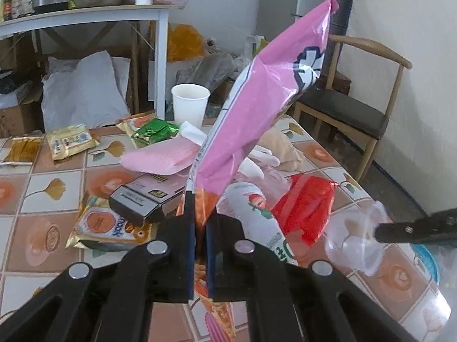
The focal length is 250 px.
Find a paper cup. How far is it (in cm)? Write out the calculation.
Location: (190, 106)
Edges: (172, 102), (206, 107)
Apparent size = sqrt((206 - 172)^2 + (107 - 102)^2) = 34 px
True size: about 6.3 cm
Distance from the camera = focal length * true size / apparent size = 250 * 6.3 / 34 = 46.3 cm
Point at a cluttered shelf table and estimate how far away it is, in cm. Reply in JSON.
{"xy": [53, 17], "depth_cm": 67.2}
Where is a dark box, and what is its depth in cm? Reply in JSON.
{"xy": [142, 199], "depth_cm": 27.6}
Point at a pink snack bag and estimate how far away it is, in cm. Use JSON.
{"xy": [260, 114], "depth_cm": 9.2}
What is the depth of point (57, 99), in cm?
115.4
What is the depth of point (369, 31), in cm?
121.0
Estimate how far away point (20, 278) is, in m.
0.186
